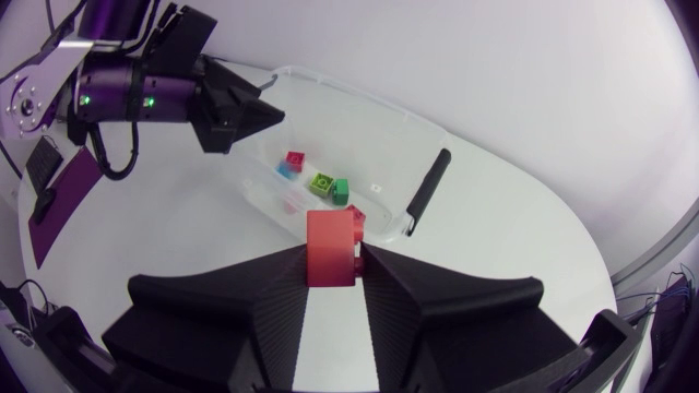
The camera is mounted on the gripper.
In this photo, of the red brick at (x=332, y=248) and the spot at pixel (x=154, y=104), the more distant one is the spot at pixel (x=154, y=104).
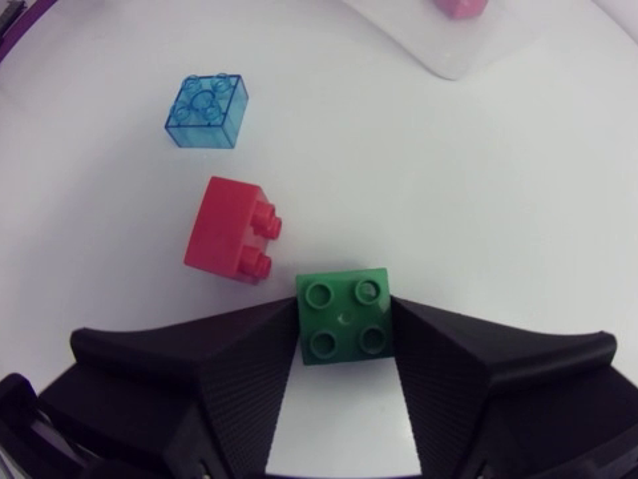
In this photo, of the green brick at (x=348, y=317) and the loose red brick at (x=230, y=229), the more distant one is the green brick.
